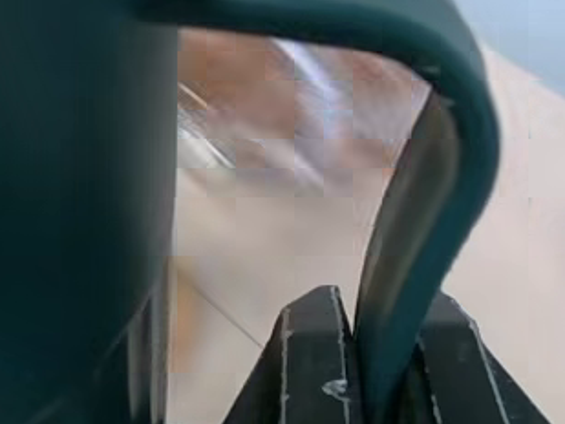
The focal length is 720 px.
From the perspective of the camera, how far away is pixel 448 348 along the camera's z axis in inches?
2.82

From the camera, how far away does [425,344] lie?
0.072 metres

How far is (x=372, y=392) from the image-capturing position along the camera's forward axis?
72 millimetres

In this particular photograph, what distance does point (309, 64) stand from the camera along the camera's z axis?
0.312 metres

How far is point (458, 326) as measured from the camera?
7.5cm

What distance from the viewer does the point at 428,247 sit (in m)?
0.064
